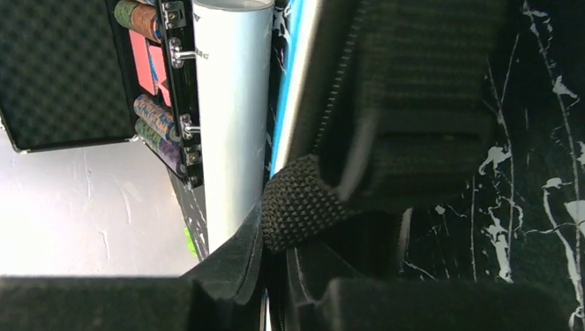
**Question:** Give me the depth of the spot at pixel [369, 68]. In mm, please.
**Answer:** That's 75 mm.

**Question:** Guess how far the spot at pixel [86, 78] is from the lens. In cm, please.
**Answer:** Approximately 62.5 cm.

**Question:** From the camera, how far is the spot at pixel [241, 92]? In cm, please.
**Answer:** 32.7 cm, roughly.

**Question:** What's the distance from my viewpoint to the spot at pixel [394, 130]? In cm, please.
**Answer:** That's 7.8 cm.

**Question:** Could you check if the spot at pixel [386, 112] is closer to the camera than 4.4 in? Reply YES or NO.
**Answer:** YES

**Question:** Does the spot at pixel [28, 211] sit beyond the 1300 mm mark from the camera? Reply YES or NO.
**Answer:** NO

